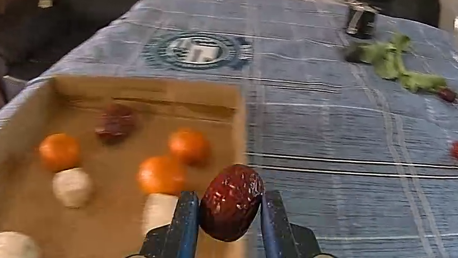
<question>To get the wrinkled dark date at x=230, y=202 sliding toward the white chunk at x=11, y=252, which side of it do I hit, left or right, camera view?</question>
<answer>right</answer>
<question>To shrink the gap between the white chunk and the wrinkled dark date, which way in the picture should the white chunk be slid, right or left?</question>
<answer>right</answer>
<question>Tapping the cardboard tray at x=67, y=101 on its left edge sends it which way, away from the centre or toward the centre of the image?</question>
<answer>toward the centre</answer>
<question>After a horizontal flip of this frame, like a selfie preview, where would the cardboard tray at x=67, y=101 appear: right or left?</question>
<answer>right</answer>
